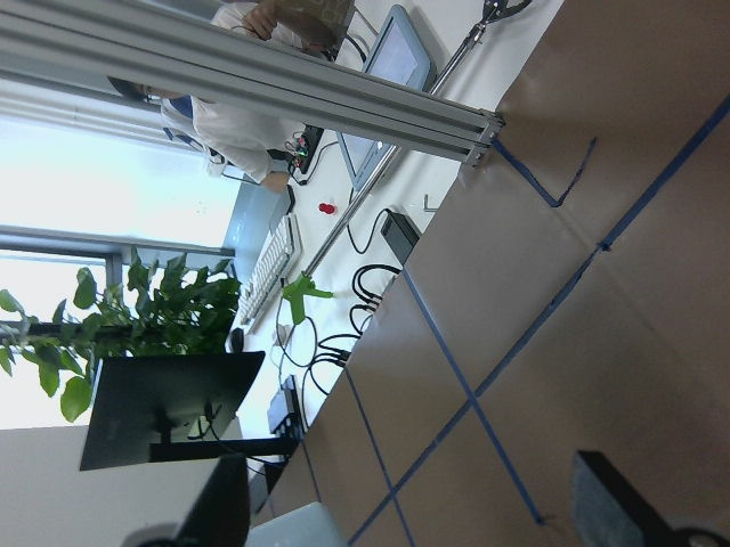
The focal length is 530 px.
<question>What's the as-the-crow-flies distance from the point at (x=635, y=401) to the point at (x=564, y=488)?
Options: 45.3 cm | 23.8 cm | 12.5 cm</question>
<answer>12.5 cm</answer>
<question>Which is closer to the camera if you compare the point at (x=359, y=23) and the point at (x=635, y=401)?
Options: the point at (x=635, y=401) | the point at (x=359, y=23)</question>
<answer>the point at (x=635, y=401)</answer>
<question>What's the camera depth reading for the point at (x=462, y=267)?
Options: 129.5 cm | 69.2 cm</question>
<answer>69.2 cm</answer>
